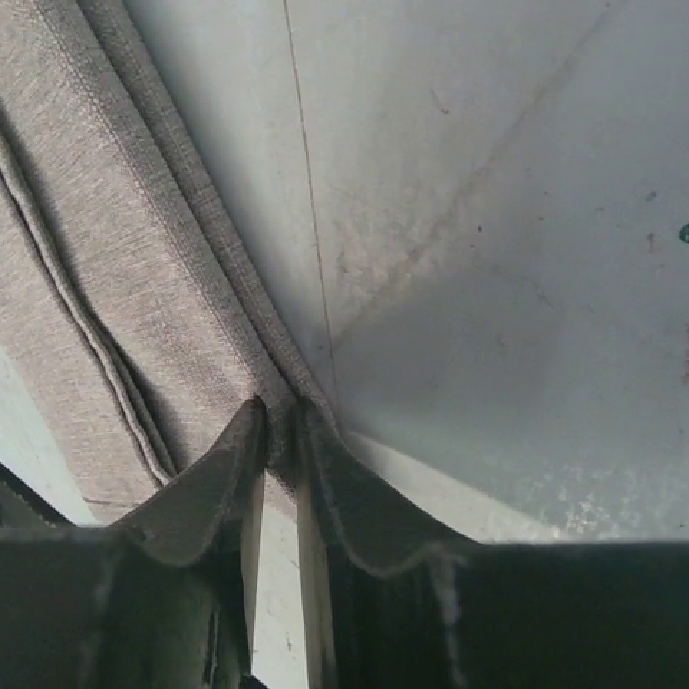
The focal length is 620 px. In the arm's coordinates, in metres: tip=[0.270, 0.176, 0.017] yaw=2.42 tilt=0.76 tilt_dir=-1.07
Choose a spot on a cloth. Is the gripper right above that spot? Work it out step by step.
Cloth: at (3, 96)
Where the gripper would land: (303, 396)
Error right in the picture ≈ -0.093 m
Error up in the picture ≈ 0.058 m
Picture right, in the arm's axes = (cos(yaw), sin(yaw)) = (cos(2.42), sin(2.42)) = (-0.751, 0.661)
Picture up, in the arm's axes = (-sin(yaw), cos(yaw)) = (-0.661, -0.751)
Move = error right × picture right + error up × picture up = -0.093 × (-0.751, 0.661) + 0.058 × (-0.661, -0.751) = (0.032, -0.105) m
Target = tip + move = (0.270, 0.176) + (0.032, -0.105) = (0.302, 0.071) m
Length of the move = √(0.032² + (-0.105)²) = 0.110 m
Lined up (within 0.02 m)? 0.110 ≥ 0.02, so no
